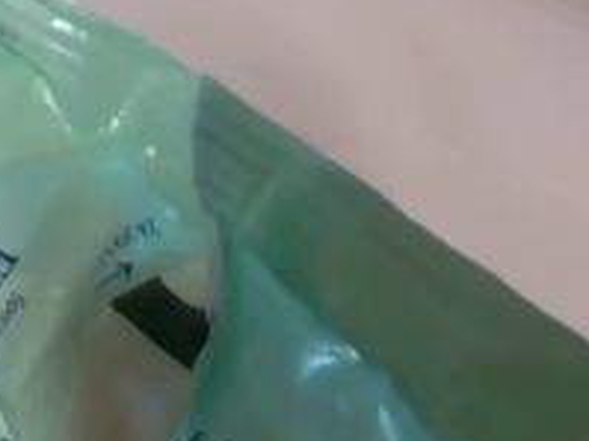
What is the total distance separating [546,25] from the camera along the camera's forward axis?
14.37 inches

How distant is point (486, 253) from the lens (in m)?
0.455

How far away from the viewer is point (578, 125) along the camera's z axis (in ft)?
1.287

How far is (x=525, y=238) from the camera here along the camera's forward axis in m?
0.440

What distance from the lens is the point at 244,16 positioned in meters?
0.390

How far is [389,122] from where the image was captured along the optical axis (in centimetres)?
41.2

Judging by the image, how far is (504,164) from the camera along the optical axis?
415mm
